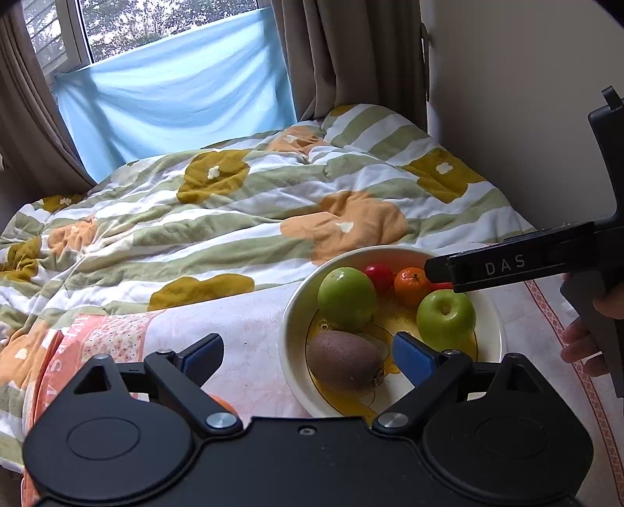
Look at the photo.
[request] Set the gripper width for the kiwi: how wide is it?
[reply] ~0.066 m
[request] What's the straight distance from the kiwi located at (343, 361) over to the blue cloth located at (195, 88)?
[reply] ~1.399 m
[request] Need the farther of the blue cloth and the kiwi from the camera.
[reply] the blue cloth
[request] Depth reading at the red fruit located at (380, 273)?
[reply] ~0.277 m
